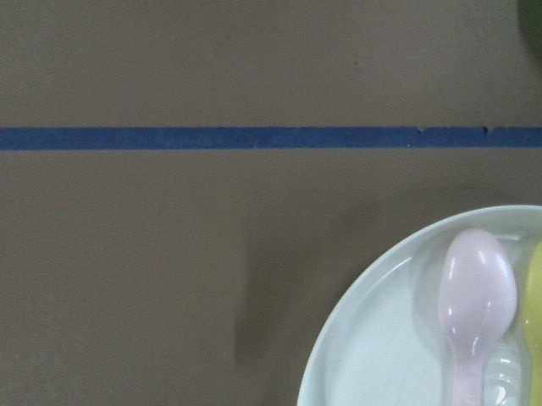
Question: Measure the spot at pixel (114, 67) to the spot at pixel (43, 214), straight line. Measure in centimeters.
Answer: 7.1 centimeters

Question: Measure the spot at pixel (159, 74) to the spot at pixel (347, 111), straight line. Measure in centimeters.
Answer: 8.4 centimeters

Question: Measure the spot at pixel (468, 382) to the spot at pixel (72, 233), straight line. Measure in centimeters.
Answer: 18.2 centimeters

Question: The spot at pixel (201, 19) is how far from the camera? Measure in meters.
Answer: 0.174 meters

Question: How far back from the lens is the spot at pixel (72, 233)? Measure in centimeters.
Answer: 16.9 centimeters

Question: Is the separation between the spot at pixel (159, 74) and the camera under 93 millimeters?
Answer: nope

